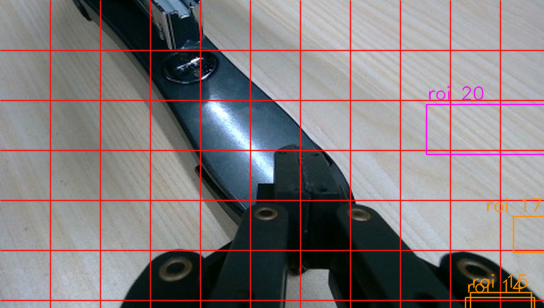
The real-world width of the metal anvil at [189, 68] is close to 1.0 inches.
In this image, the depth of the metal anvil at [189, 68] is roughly 5.7 inches.
